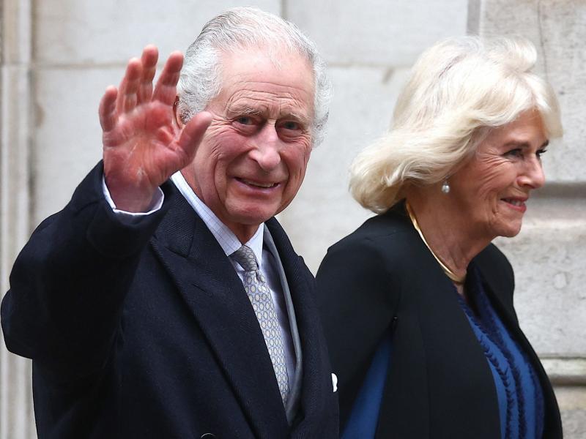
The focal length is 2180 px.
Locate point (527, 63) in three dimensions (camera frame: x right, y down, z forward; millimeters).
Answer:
(638, -425, 5911)

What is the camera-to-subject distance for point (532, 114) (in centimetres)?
568

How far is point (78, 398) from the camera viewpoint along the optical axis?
3.03 meters

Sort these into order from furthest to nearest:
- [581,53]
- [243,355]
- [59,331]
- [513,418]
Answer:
1. [581,53]
2. [513,418]
3. [243,355]
4. [59,331]

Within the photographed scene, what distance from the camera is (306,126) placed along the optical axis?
375cm

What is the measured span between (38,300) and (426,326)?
2.60 meters

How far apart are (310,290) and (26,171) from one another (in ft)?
15.9

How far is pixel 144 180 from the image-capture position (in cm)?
276

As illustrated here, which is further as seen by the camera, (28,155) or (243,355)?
(28,155)

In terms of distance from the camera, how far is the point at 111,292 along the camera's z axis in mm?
2762

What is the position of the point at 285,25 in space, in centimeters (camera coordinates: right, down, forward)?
(-1, -34, 378)

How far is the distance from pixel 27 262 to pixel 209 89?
1042 mm

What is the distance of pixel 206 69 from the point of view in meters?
3.68

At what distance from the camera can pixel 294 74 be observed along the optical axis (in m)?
3.66

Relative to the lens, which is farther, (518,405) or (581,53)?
(581,53)

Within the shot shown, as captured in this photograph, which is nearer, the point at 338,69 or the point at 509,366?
the point at 509,366

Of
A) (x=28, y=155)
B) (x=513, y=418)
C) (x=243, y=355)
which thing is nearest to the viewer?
(x=243, y=355)

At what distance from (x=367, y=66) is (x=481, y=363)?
3884 mm

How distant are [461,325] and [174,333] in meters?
2.15

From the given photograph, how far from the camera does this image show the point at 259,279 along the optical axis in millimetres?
3802

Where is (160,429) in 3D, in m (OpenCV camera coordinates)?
(-0.19, 0.31, 3.17)

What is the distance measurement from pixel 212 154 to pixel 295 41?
0.25 m

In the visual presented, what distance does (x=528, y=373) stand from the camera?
18.2ft
